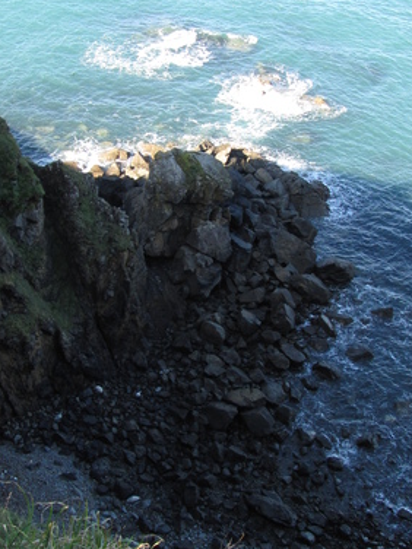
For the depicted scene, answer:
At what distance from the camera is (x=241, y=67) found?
65799 millimetres

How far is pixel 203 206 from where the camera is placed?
37.5m

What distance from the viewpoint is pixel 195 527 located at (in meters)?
26.2

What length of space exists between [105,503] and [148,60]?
50.5m

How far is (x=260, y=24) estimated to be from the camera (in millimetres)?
73925

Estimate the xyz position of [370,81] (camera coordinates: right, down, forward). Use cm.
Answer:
(1534, -1809, 6486)

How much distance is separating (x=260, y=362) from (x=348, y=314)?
23.7 feet

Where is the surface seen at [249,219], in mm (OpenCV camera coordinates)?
(2513, -3207, 40467)

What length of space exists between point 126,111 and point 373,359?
32.8 metres

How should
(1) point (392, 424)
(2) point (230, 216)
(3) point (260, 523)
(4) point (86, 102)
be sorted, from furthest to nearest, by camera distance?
(4) point (86, 102) > (2) point (230, 216) > (1) point (392, 424) > (3) point (260, 523)

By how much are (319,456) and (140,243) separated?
13812mm

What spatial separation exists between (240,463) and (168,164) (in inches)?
645

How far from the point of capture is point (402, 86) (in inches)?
2526

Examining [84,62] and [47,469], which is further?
[84,62]

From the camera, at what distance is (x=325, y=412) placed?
32.1m

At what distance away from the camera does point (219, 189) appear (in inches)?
1492

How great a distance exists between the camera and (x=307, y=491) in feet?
93.1

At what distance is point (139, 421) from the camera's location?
30060 mm

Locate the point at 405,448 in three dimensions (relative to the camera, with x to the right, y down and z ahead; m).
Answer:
(8.79, 7.70, 30.87)

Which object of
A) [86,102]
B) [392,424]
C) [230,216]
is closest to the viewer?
[392,424]

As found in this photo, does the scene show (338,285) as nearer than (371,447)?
No

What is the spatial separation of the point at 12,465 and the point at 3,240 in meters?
9.29

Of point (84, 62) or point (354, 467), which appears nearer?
point (354, 467)
